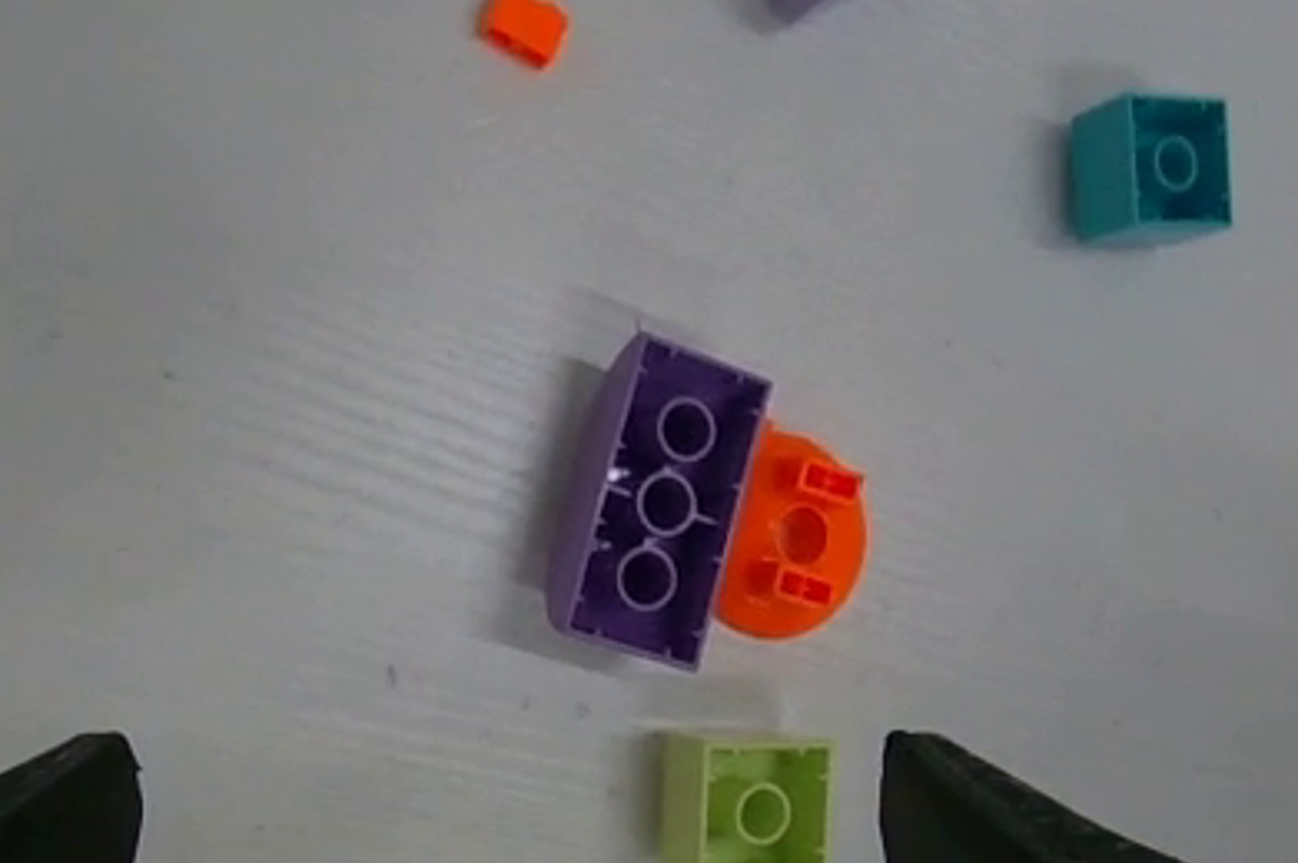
Viewed upside down, would the purple brick at (678, 413) look higher in the photo than the small orange square at (522, 21)? Answer: yes
If a loop walks image rows from top to bottom, which of the purple brick at (678, 413) or the small orange square at (522, 21) does it hit last? Answer: the purple brick
